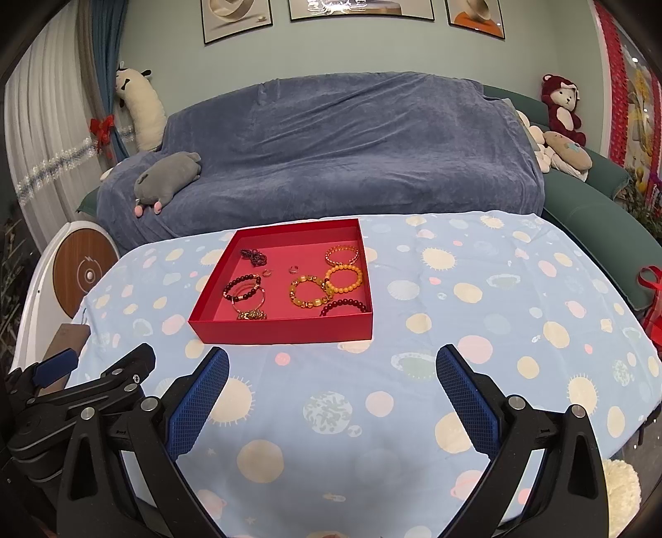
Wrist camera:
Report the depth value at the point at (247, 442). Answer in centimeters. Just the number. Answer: 22.1
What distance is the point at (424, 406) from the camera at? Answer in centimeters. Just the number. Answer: 23.6
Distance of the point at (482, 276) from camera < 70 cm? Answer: Yes.
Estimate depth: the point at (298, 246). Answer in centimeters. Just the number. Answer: 49.9
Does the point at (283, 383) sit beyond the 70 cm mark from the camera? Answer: No.
